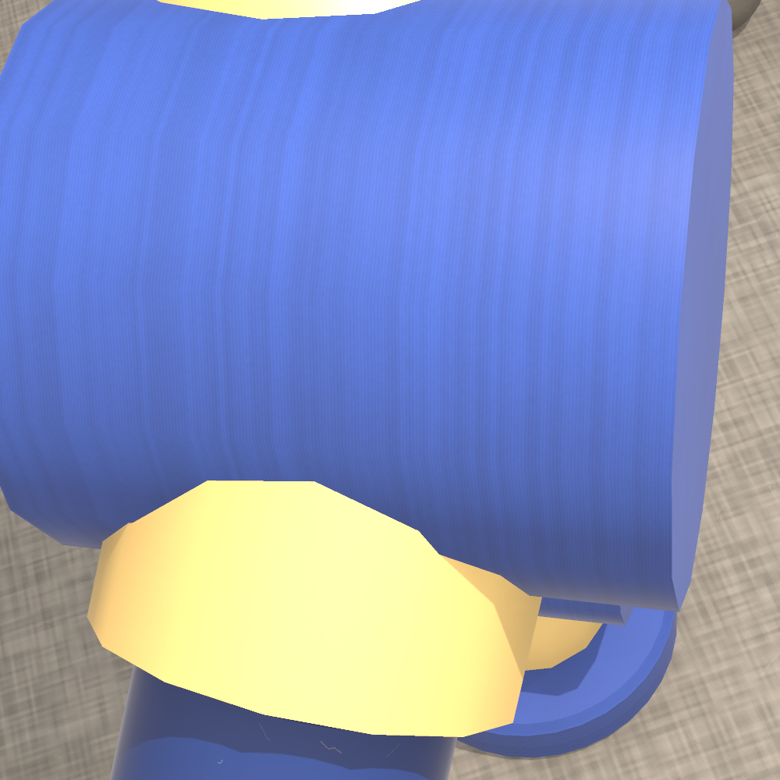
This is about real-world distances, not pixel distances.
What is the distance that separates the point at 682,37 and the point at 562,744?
535mm

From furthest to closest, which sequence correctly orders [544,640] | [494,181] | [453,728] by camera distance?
[544,640] → [453,728] → [494,181]

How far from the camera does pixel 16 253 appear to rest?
26.0 cm

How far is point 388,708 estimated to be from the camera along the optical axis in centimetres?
26.7

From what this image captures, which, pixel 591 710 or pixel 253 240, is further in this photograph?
pixel 591 710

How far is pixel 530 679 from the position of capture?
0.74 metres

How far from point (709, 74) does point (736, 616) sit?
557mm

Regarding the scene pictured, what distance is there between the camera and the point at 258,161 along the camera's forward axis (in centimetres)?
25.2

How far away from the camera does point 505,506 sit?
255 millimetres

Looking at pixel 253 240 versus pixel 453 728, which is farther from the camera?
pixel 453 728

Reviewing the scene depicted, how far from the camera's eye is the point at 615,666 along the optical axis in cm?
73.6

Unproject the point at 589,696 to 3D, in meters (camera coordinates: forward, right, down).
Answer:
(0.730, 0.088, 0.135)

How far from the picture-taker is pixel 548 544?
259 mm

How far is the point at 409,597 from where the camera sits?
265mm

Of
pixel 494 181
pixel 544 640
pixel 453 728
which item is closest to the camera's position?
pixel 494 181

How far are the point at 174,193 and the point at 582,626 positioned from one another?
0.50 m

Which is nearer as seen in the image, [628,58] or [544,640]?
[628,58]

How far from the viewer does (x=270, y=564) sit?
0.26 m

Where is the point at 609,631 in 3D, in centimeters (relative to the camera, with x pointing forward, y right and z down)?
(74.5, 9.9, 10.8)

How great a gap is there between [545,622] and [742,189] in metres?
0.32

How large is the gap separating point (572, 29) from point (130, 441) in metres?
0.10

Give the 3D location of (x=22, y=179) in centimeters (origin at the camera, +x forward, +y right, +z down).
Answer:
(26.1, -5.8, -3.3)

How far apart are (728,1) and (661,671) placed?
39.1 centimetres
